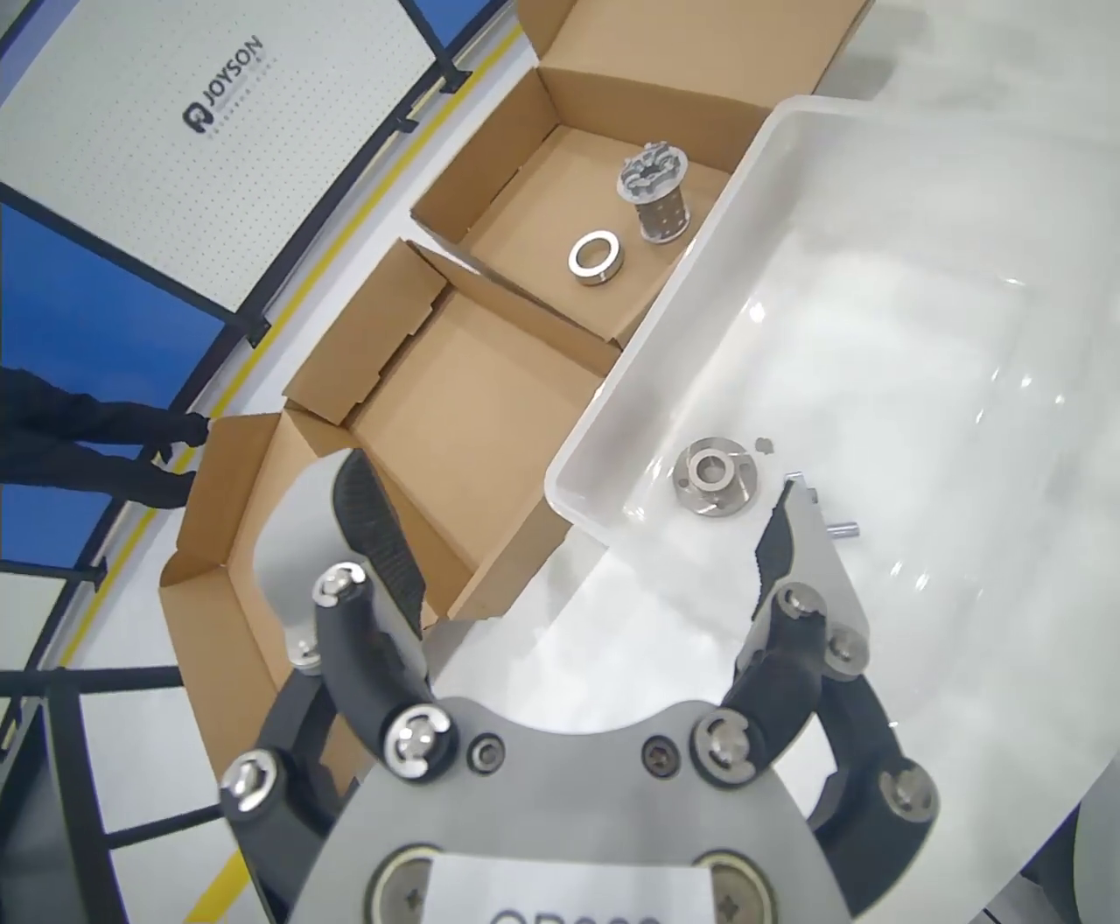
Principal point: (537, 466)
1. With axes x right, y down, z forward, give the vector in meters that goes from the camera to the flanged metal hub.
(0.109, 0.006, 0.288)
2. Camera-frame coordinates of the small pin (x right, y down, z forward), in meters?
(0.178, 0.039, 0.251)
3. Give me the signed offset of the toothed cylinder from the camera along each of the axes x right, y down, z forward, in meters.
(0.085, -0.214, 0.335)
